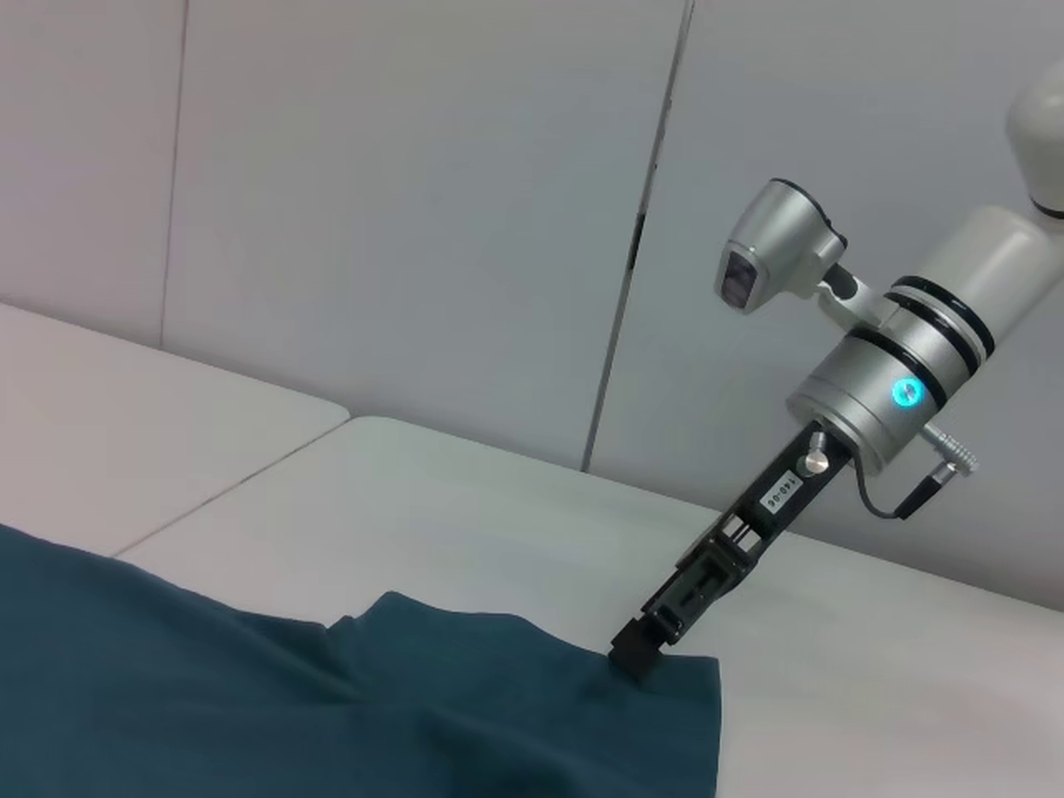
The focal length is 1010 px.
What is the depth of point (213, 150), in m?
0.824
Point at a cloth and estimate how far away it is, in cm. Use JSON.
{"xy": [145, 690], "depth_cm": 44.3}
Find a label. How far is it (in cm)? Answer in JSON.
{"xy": [788, 482], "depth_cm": 47.7}
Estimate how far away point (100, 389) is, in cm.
77.1
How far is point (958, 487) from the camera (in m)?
0.744
